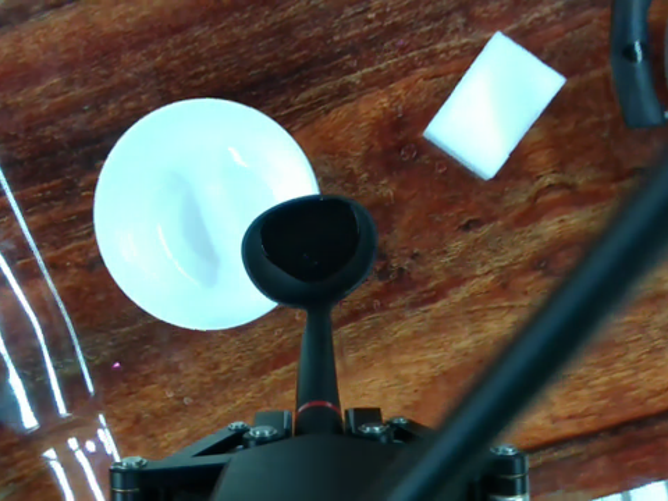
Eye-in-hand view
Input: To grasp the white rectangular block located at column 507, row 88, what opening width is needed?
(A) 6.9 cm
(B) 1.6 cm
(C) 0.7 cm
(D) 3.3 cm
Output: (A) 6.9 cm
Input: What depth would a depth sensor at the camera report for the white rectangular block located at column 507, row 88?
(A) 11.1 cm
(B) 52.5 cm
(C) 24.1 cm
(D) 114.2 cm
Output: (B) 52.5 cm
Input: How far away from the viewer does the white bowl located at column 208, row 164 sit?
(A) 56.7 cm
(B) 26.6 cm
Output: (A) 56.7 cm
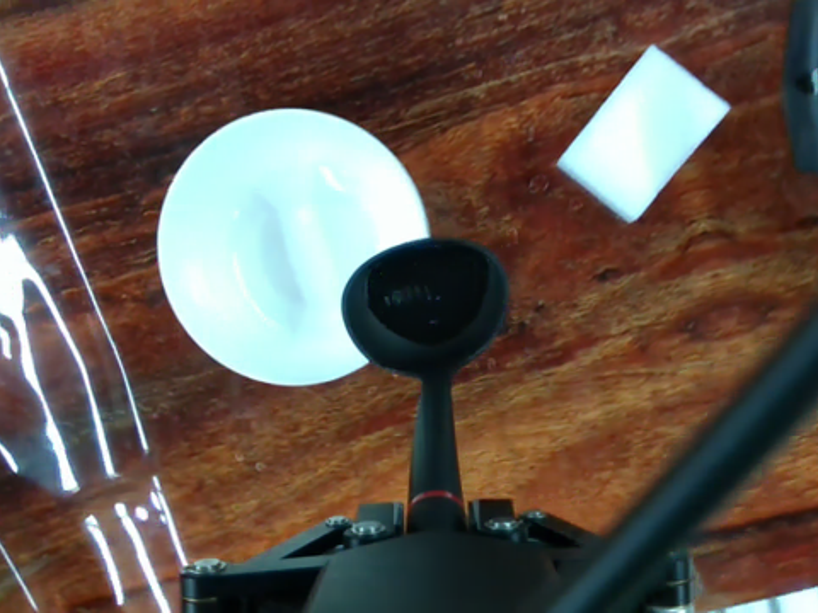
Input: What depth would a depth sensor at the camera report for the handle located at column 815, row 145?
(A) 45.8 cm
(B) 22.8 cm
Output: (A) 45.8 cm
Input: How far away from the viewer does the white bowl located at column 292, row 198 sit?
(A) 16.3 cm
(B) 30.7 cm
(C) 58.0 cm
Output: (C) 58.0 cm
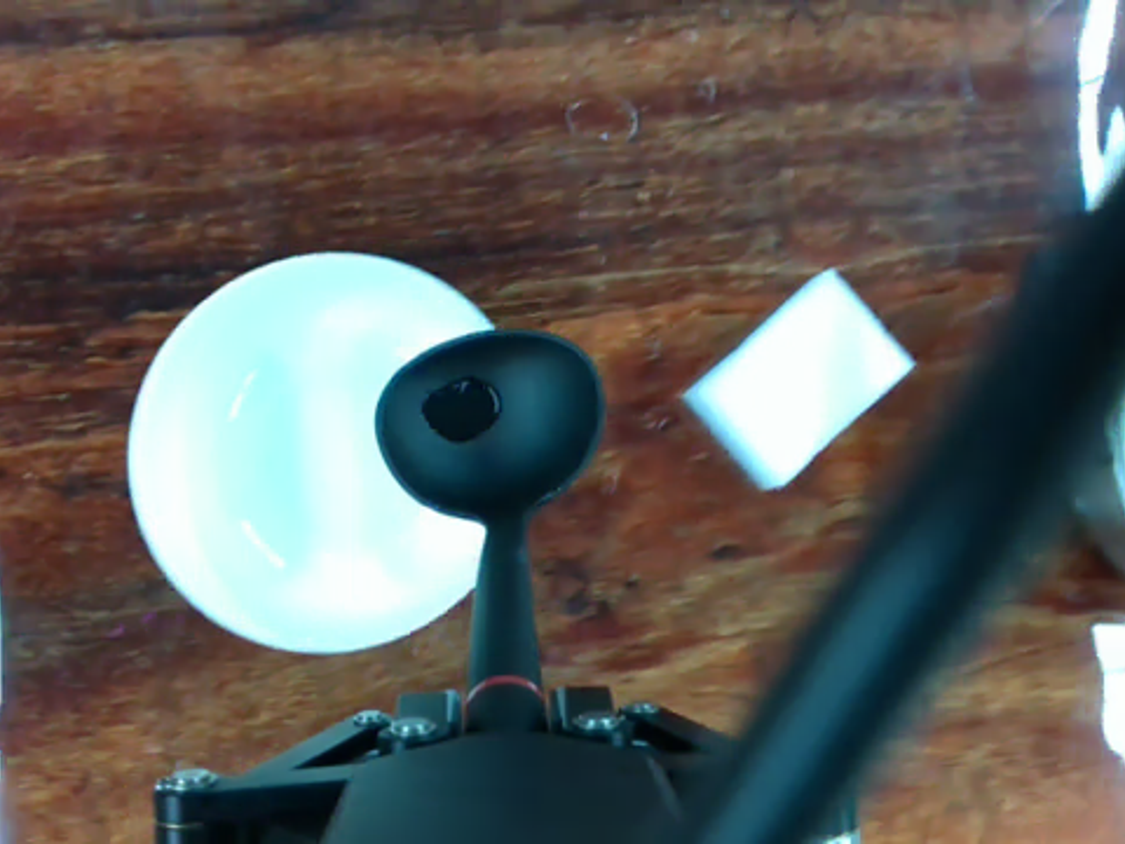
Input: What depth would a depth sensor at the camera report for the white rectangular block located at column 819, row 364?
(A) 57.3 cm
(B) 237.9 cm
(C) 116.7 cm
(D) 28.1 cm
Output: (A) 57.3 cm
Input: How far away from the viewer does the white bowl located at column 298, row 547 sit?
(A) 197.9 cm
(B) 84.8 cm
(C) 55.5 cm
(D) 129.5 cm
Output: (C) 55.5 cm
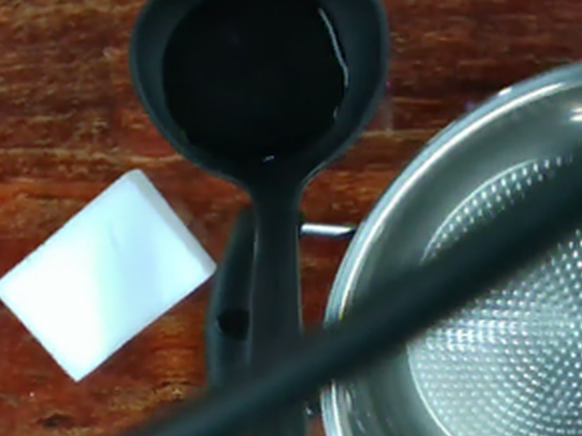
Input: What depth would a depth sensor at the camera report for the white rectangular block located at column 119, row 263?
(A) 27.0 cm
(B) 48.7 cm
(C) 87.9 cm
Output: (B) 48.7 cm
